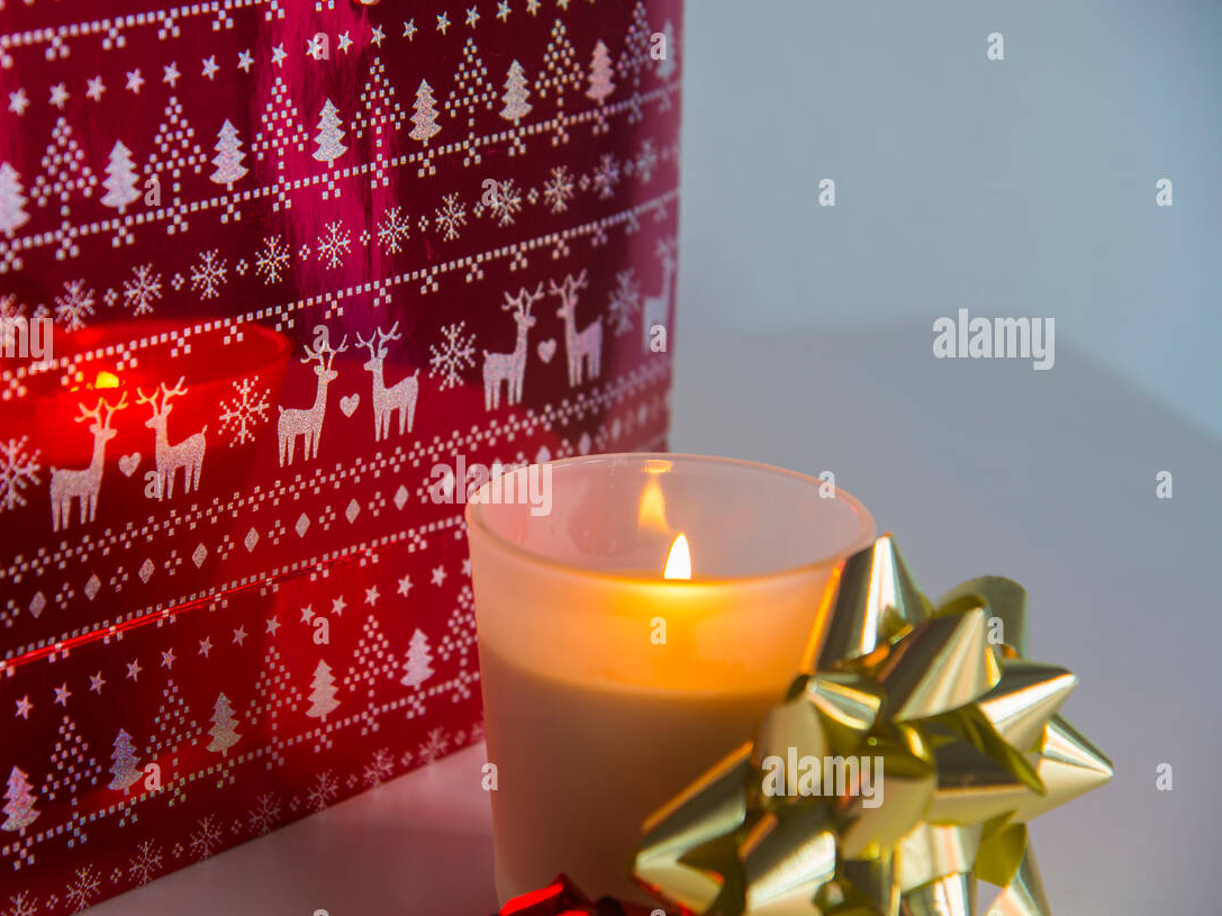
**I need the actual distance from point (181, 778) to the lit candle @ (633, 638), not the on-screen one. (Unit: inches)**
4.0 in

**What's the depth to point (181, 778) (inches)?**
17.9 in

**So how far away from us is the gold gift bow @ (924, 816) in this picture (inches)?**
15.0 in

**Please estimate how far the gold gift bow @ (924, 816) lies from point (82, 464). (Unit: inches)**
6.0 in

